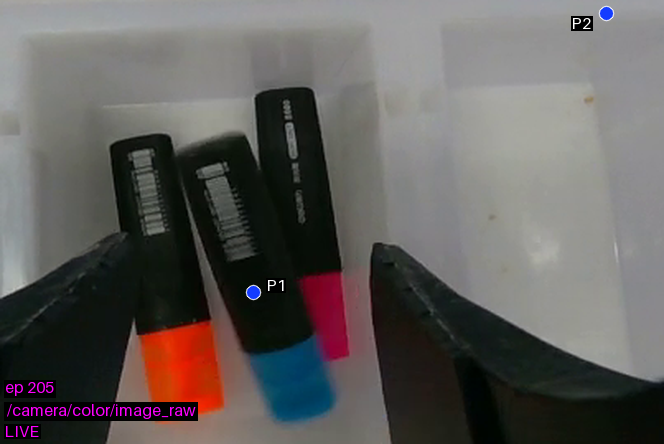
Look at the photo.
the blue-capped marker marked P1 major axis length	10.0 cm.
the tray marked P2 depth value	20.4 cm.
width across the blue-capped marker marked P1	2.6 cm.
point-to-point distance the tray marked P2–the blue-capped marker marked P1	14.6 cm.
